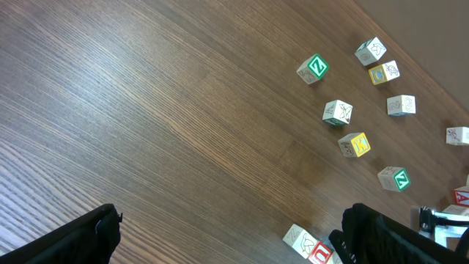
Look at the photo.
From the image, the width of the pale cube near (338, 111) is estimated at 1.6 inches.
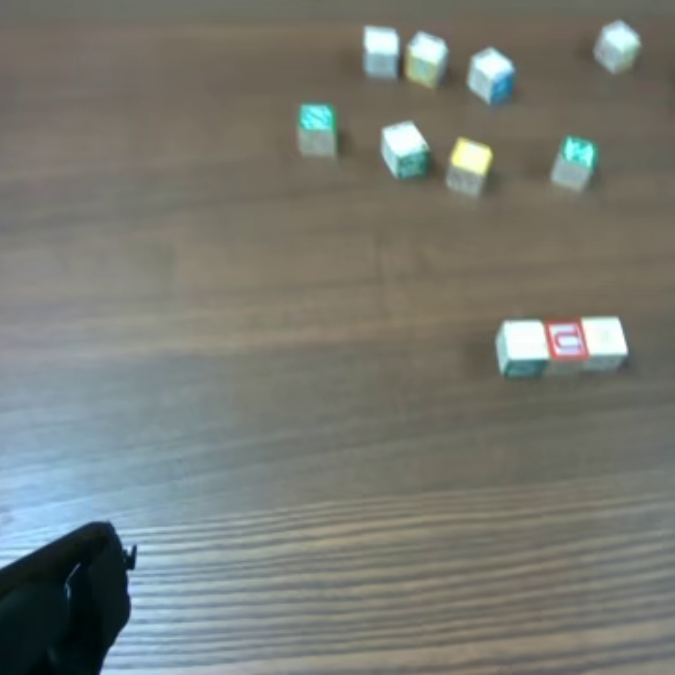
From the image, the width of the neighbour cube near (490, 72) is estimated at 1.9 inches.
